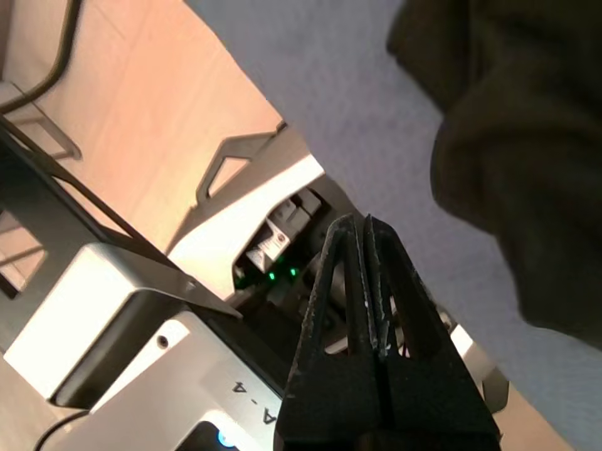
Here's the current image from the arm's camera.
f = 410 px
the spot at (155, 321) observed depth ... 314 millimeters
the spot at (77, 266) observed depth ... 317 millimeters
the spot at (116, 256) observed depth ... 314 millimeters
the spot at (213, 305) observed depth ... 343 millimeters
